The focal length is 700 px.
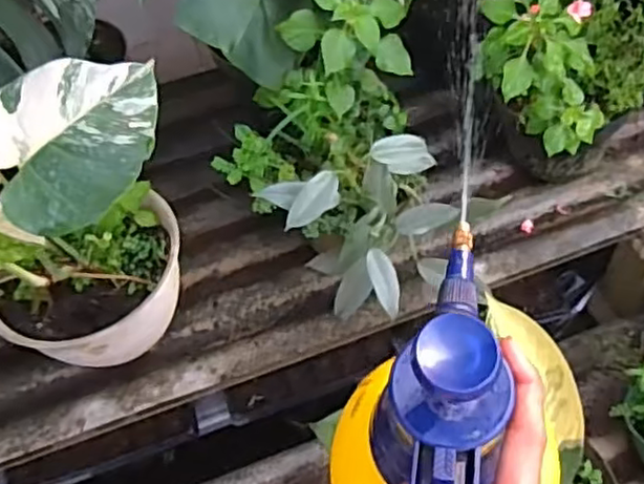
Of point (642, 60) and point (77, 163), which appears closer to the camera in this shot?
point (77, 163)

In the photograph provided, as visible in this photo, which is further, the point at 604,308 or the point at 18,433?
the point at 604,308

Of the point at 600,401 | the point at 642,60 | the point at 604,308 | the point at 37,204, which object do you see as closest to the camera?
the point at 37,204

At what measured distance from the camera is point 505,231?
3.093 feet

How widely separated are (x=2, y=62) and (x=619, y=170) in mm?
793

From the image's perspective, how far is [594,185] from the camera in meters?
0.97

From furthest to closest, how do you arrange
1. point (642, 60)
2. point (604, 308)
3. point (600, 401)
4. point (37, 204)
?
point (604, 308) > point (600, 401) > point (642, 60) > point (37, 204)

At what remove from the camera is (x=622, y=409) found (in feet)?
3.22

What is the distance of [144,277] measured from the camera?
2.624 feet

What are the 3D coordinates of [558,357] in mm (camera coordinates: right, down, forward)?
(236, 115, 696)

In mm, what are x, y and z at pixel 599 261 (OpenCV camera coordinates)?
(479, 34, 1188)

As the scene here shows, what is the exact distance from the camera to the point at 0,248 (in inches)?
24.95

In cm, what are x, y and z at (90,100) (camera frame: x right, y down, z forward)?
(-18.9, -11.7, 58.1)

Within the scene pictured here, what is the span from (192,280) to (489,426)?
0.70m

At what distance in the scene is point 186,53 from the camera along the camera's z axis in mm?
1081

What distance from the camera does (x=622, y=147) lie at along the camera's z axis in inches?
40.10

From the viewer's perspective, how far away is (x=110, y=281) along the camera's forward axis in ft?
2.65

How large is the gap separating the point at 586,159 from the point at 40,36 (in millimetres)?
695

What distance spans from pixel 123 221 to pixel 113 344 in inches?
5.42

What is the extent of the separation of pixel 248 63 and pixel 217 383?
0.38 meters

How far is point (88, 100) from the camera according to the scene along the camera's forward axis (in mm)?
580

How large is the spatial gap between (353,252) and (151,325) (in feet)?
0.79

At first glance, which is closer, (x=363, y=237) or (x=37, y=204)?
(x=37, y=204)
